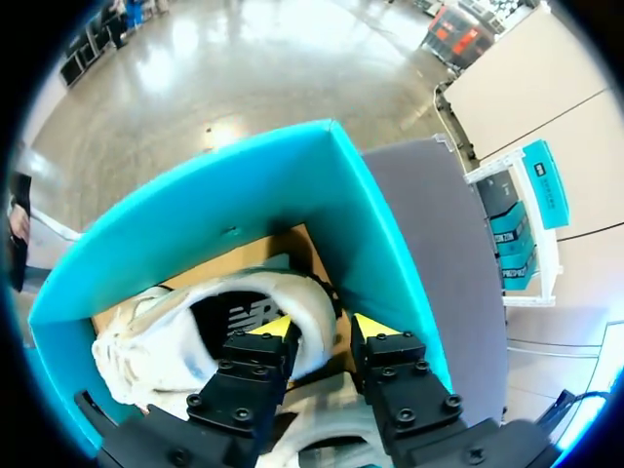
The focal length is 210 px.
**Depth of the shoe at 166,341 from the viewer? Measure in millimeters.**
Approx. 91 mm

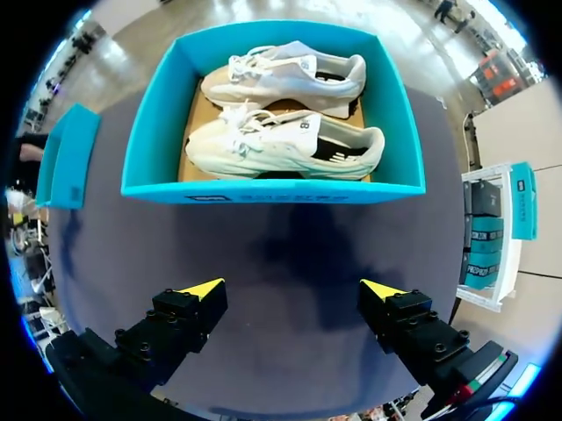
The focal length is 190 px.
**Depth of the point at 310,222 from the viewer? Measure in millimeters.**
Approx. 307 mm

